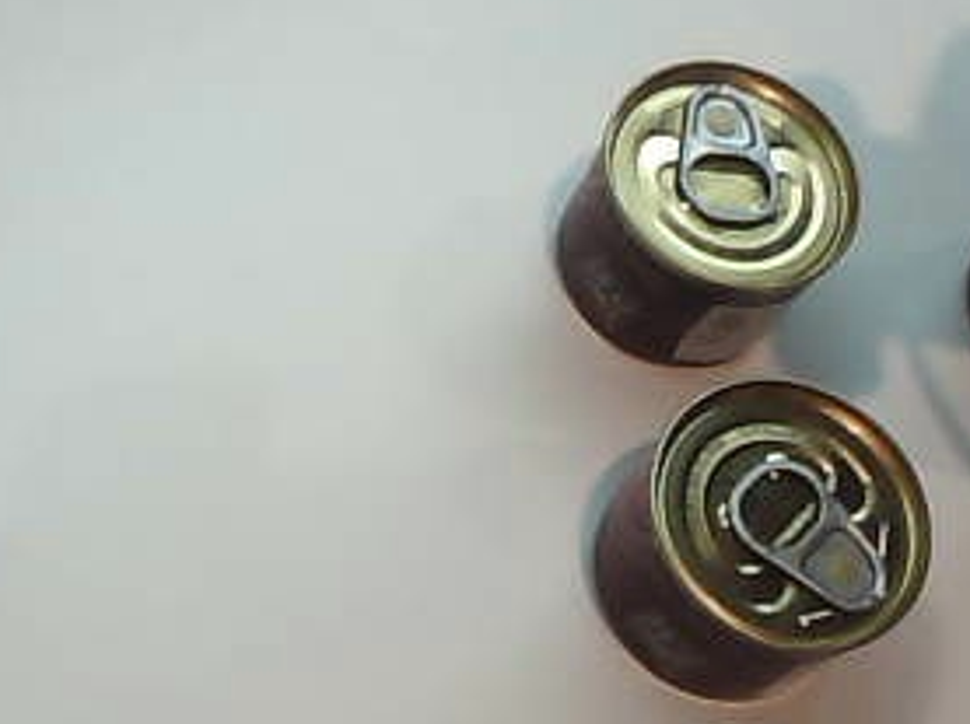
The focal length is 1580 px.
Query: With the gripper opened to 1 inch, will the top can at pixel (730, 169) fit between the fingers?
Result: No.
Query: depth of the top can at pixel (730, 169)
Measure in inches. Digits only.
Result: 12.6
